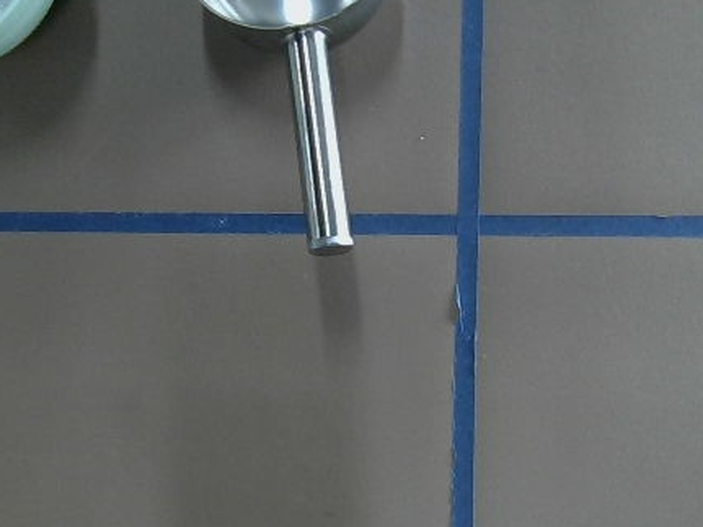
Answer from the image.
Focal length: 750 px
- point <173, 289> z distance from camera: 15 in.
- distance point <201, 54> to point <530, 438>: 10 in.
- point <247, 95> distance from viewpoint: 15 in.
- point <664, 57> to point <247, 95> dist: 8 in.
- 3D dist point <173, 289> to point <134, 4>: 6 in.
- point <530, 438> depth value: 14 in.
